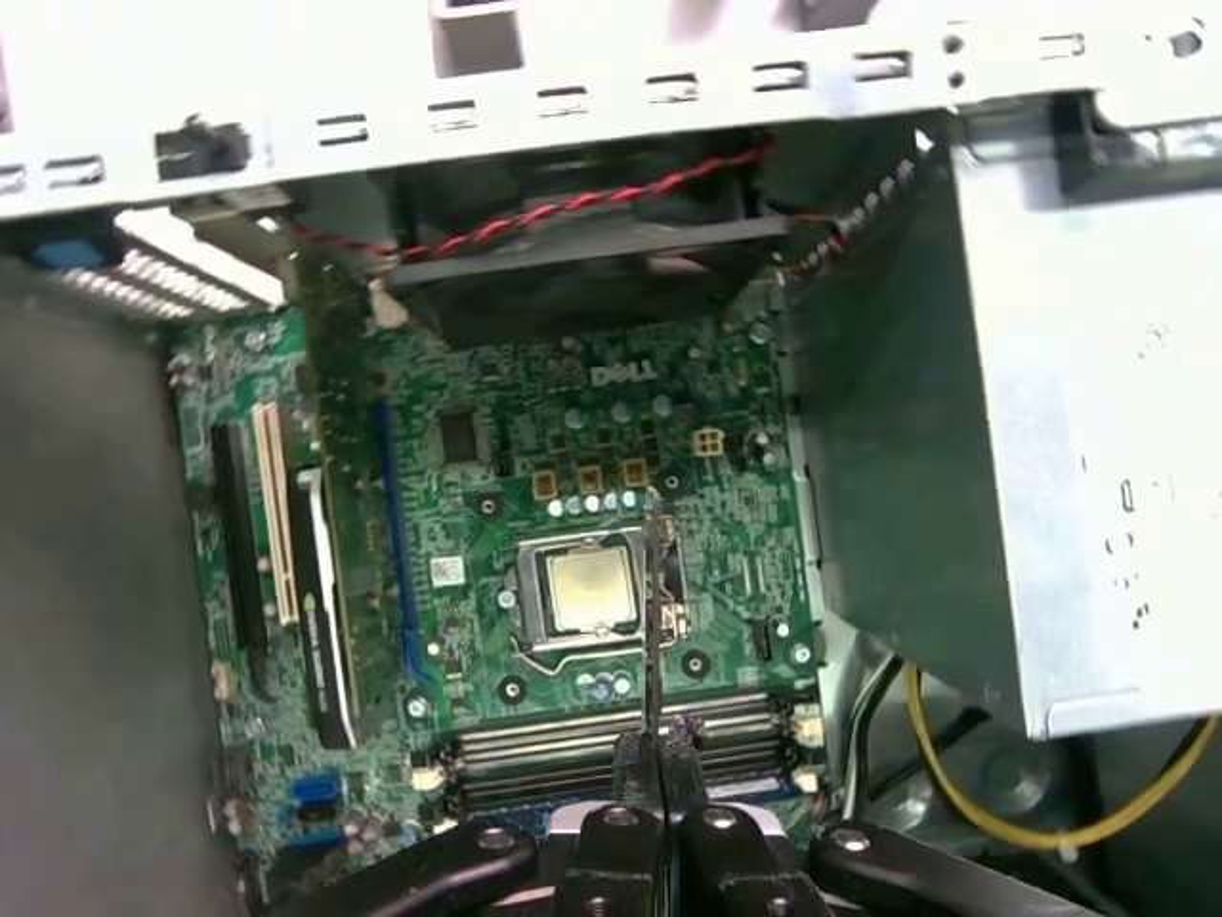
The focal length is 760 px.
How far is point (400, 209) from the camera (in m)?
0.17
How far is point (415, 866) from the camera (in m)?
0.10
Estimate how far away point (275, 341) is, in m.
0.31
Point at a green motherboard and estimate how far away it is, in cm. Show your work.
Location: (426, 514)
Opposite edges: (202, 586), (802, 525)
Apparent size = √((802 - 202)² + (586 - 525)²) = 603 px
Physical size ≈ 24.6 cm
Distance = focal length · physical size / apparent size = 760 · 24.6 / 603 = 31.0 cm
